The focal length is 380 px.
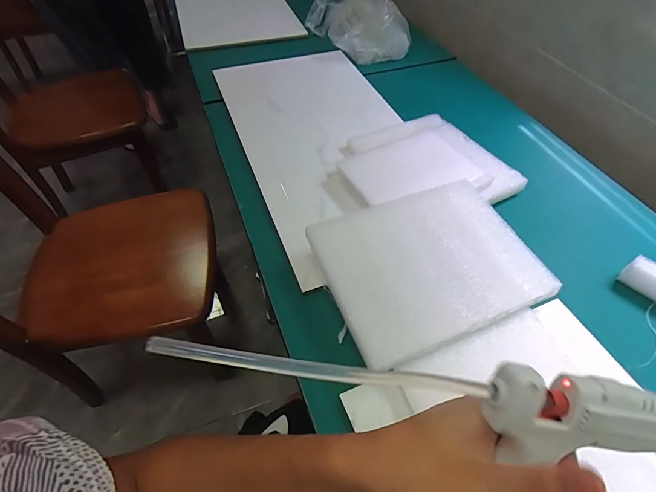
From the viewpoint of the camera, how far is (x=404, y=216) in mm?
471

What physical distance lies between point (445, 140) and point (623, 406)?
1.644 ft

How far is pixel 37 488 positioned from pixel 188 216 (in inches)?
33.46

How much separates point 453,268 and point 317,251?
0.158 m

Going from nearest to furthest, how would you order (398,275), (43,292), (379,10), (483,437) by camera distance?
(483,437)
(398,275)
(379,10)
(43,292)

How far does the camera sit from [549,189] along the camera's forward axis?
64.8cm

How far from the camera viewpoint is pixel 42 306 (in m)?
0.871

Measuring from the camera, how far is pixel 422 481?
19.5 cm

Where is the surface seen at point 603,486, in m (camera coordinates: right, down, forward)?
(0.121, 0.105, 0.162)

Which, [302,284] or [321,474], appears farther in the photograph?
[302,284]

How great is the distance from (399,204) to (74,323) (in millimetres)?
778

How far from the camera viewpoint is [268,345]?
1319 millimetres

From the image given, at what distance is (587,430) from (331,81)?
83.8 centimetres

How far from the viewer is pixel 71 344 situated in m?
0.848

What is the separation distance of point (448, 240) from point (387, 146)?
0.223 meters

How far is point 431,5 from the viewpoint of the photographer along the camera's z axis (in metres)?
1.107

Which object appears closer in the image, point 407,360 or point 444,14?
point 407,360

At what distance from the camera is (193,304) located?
0.845 m

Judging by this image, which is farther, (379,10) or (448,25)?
(448,25)

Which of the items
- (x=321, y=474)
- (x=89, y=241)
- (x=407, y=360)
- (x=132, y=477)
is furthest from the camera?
(x=89, y=241)

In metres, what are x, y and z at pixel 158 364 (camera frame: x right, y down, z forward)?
(-0.492, 0.347, 1.112)

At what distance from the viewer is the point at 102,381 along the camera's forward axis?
3.610ft

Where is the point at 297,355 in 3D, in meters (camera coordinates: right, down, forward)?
(-0.035, 0.126, 0.433)
